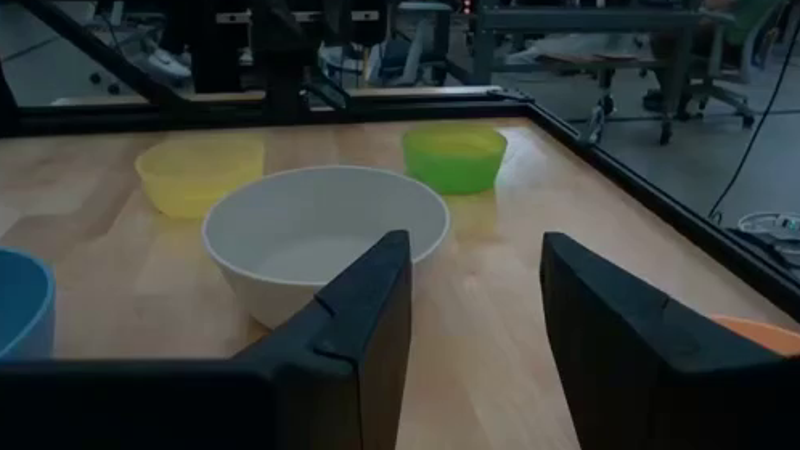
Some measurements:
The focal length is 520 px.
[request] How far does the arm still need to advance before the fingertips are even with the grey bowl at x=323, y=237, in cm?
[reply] Around 29.6 centimetres forward.
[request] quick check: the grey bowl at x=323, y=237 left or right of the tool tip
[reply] Left, no doubt.
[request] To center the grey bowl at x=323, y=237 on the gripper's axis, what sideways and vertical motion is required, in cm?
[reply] You'd move 9.3 centimetres left and 15.6 centimetres down.
